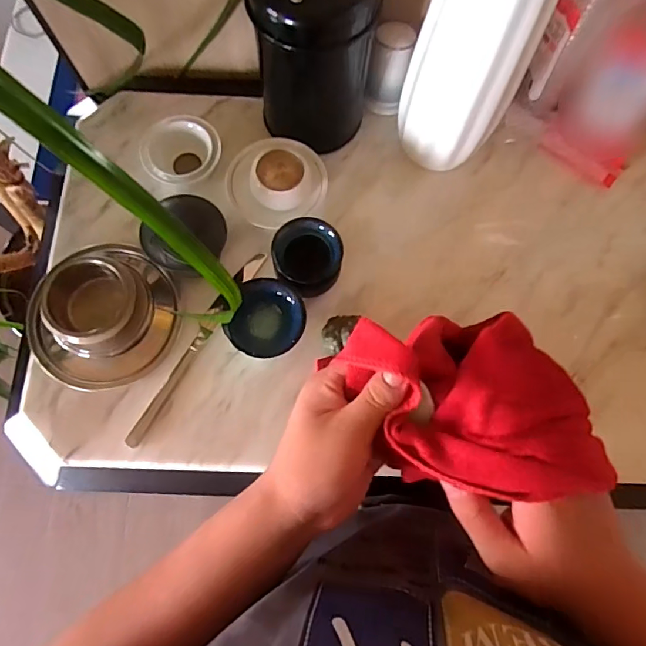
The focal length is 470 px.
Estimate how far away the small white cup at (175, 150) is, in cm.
46.2
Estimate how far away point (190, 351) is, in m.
0.428
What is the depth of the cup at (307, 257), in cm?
42.1
